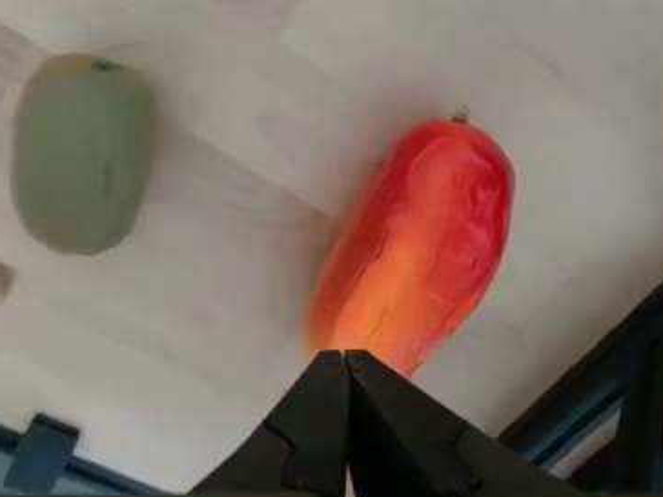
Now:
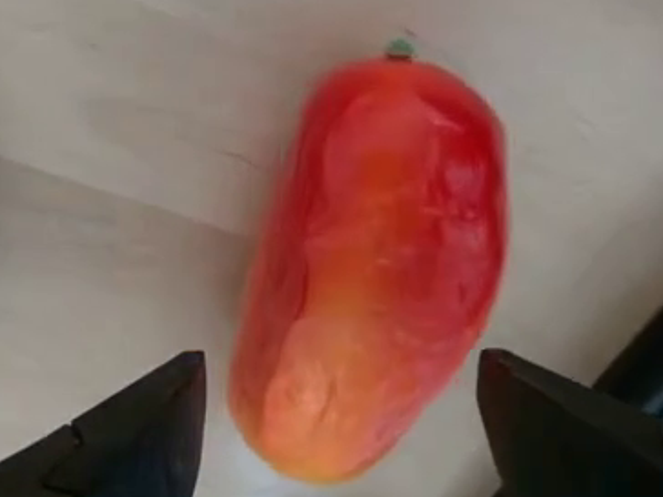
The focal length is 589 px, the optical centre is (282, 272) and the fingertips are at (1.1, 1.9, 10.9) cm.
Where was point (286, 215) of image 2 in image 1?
[376, 201]
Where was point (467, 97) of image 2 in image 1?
[495, 150]
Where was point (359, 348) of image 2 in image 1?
[405, 291]
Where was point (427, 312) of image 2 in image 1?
[448, 279]
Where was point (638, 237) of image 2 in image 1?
[599, 273]
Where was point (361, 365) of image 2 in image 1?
[403, 305]
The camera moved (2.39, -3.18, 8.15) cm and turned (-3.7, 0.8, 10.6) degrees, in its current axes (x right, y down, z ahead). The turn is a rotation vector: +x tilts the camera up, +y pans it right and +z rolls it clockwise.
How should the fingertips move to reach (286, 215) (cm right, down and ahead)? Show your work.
Match in image 1: (376, 201)
Lens distortion: small
Without the rotation = (376, 201) rotated by (3.7, -0.8, -10.6) degrees = (350, 147)
Shift in y = 147 - 215 = -68 px
Pixels from centre = 147 - 272 = -125 px
Depth = (focal length * move down - pixels from centre * move ahead) / shift = (589 * (-3.18) - (-125) * 8.15) / (-68) = (-1873.02 - (-1018.75)) / (-68) = -854.27 / (-68) = 12.6 cm
Right of the camera = (x - centre x) * depth / focal length = (286 - 282) * 12.6 / 589 = 0.1 cm
Down from the camera = (y - centre y) * depth / focal length = (215 - 272) * 12.6 / 589 = -1.2 cm
From the fingertips = (right, down, depth) - fingertips = (0.1, -1.2, 12.6) - (1.1, 1.9, 10.9) = (-1.0, -3.1, 1.7) cm
Between the fingers? no
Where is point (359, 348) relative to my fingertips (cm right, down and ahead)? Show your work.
Match in image 1: (405, 291)
Lens distortion: small
Without the rotation = (405, 291) rotated by (3.7, -0.8, -10.6) degrees = (395, 231)
Shift in y = 231 - 348 = -117 px
Pixels from centre = 231 - 272 = -41 px
Depth = (focal length * move down - pixels from centre * move ahead) / shift = (589 * (-3.18) - (-41) * 8.15) / (-117) = (-1873.02 - (-334.15)) / (-117) = -1538.87 / (-117) = 13.2 cm
Right of the camera = (x - centre x) * depth / focal length = (359 - 282) * 13.2 / 589 = 1.7 cm
Down from the camera = (y - centre y) * depth / focal length = (348 - 272) * 13.2 / 589 = 1.7 cm
From the fingertips = (right, down, depth) - fingertips = (1.7, 1.7, 13.2) - (1.1, 1.9, 10.9) = (0.6, -0.2, 2.3) cm
Between the fingers? no
